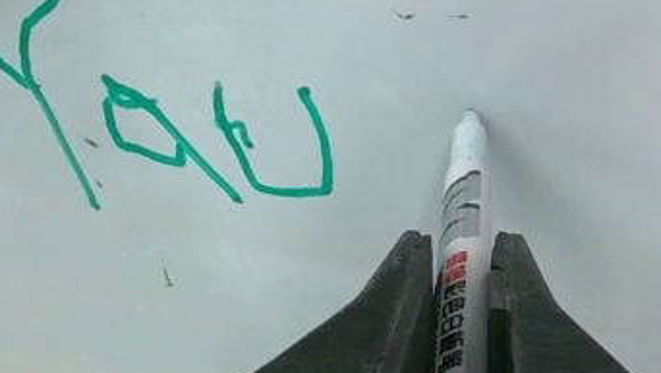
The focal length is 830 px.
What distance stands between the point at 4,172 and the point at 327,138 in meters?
0.099

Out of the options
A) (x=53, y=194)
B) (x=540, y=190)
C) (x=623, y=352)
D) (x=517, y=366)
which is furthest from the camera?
(x=53, y=194)

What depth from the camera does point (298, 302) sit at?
26.1 cm

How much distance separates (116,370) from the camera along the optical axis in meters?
0.300

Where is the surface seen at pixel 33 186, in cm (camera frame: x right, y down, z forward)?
(-8.3, -0.1, 26.1)

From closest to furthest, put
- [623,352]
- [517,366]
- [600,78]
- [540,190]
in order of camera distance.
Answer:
[517,366] → [600,78] → [540,190] → [623,352]

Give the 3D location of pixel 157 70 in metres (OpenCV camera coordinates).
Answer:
(-0.043, -0.030, 0.227)

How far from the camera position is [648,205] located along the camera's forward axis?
0.206 m

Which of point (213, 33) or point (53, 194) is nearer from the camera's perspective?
point (213, 33)

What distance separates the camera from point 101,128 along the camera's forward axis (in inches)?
9.56

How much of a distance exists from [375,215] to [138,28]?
7.8 cm

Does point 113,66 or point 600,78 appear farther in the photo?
point 113,66

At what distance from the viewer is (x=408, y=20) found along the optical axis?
0.649 feet

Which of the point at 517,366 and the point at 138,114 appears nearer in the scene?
the point at 517,366

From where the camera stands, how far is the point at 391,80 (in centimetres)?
20.9

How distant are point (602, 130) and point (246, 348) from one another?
0.139m

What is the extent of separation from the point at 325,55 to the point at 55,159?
9.0cm

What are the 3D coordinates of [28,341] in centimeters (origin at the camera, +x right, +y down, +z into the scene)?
(-9.7, 5.1, 30.2)

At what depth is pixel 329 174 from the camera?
230 millimetres

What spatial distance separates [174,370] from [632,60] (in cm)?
18.4

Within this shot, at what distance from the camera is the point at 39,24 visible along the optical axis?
229 millimetres

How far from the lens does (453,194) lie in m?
0.164

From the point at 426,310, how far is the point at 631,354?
15.1cm
